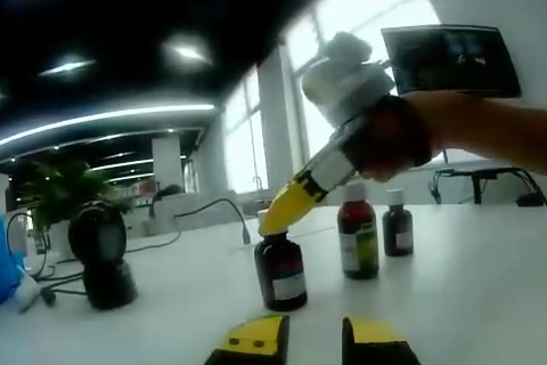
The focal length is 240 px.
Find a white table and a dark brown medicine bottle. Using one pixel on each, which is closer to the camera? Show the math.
White table: at (470, 314), depth: about 15.8 cm
Dark brown medicine bottle: at (280, 273), depth: about 21.7 cm
Compare the depths: 15.8 < 21.7
Closer to the camera: white table
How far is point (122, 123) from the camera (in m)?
2.758
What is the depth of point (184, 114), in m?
3.437
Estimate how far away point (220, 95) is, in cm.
333.2
